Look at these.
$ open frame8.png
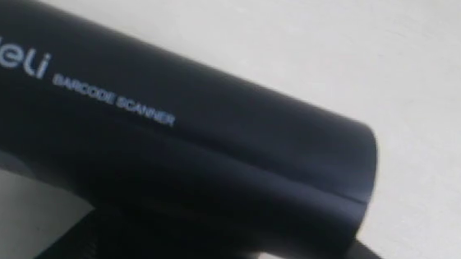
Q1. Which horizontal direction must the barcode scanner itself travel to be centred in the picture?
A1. right

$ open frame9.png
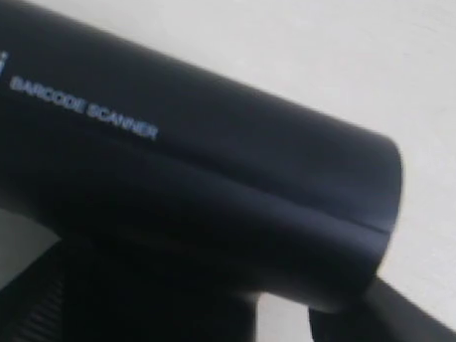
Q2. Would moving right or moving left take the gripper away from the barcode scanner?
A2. right

